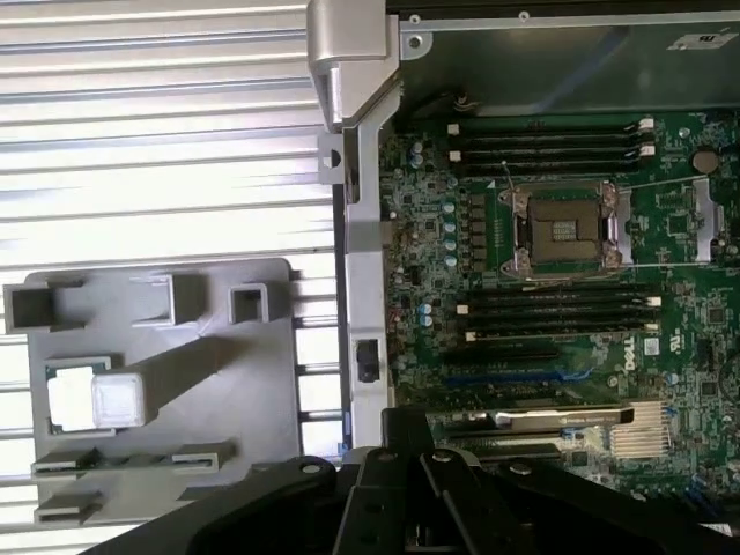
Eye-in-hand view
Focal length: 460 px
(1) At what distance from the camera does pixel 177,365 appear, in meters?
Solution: About 0.293m.
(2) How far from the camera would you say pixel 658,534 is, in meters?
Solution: About 0.078m.
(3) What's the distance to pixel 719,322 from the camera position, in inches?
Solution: About 14.2in.
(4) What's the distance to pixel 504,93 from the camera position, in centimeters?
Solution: About 32.1cm.
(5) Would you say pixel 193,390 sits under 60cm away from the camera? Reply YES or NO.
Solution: YES.
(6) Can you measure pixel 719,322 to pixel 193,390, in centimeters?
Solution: About 43.0cm.
